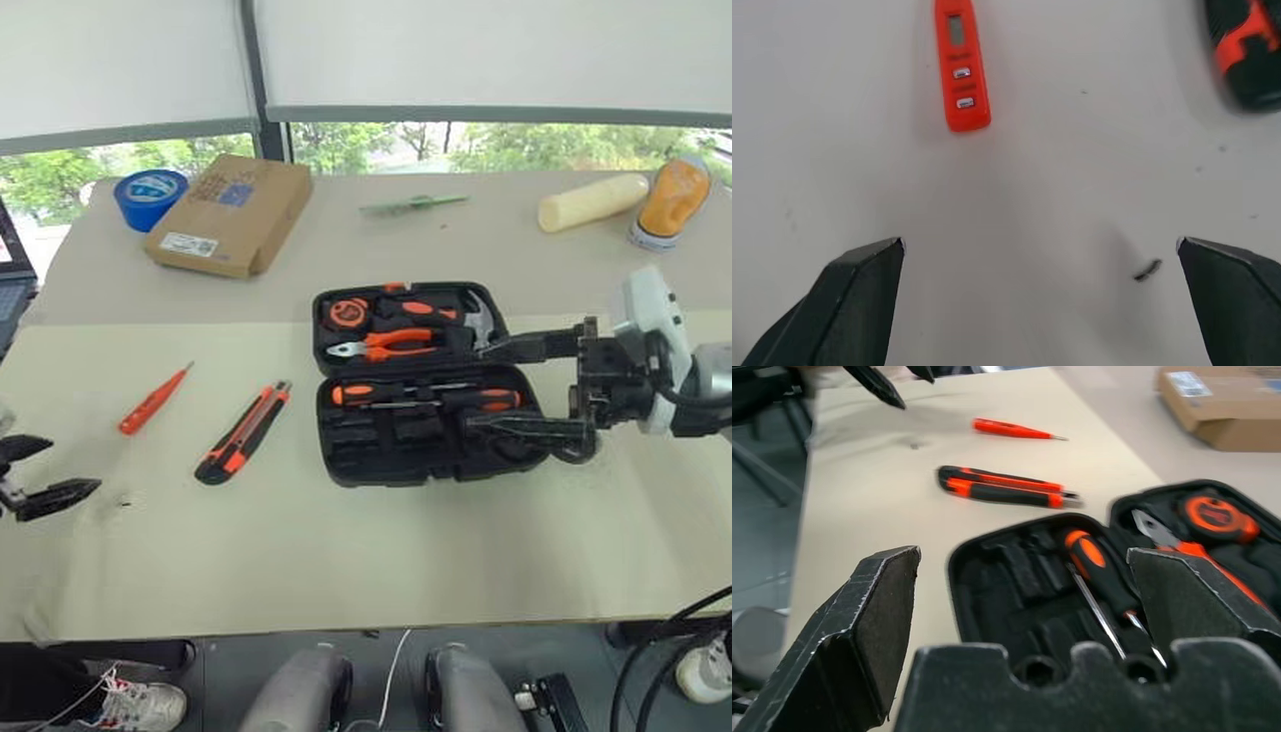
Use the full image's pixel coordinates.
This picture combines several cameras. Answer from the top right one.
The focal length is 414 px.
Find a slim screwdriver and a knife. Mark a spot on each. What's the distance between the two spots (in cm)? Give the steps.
Slim screwdriver: pixel (957, 58), depth ≈ 15.9 cm
Knife: pixel (1266, 38), depth ≈ 14.9 cm
Offset in the image plane ≈ 11.5 cm
Depth offset = 15.9 − 14.9 = 1.0 cm
Distance = √(offset in the image plane² + depth offset²) = √(11.5² + 1.0²) = 11.5 cm
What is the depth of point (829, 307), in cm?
6.6
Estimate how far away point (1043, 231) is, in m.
0.146
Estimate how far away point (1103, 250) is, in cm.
14.3
